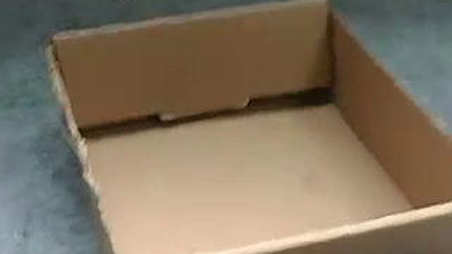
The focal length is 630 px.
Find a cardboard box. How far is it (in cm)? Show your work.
Position in the image: (269, 178)
Opposite edges: (92, 187), (442, 130)
Span in pixels = √((442 - 92)² + (187 - 130)²) = 355 px
Physical span ≈ 16.2 cm
Depth = focal length × physical span / span in pixels = 630 × 16.2 / 355 = 28.7 cm
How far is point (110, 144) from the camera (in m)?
0.334
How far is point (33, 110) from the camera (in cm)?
35.8
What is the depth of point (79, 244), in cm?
29.1
